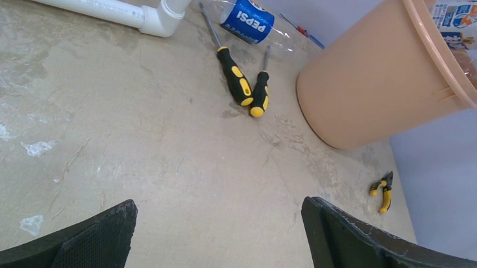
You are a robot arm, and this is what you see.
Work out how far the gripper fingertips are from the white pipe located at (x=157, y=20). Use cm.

30.7cm.

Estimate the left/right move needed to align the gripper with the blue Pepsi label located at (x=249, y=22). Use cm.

Looks like 2.5cm to the right.

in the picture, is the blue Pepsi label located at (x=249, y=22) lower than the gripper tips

No.

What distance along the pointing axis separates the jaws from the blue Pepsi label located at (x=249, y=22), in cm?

Estimated 40.1cm.

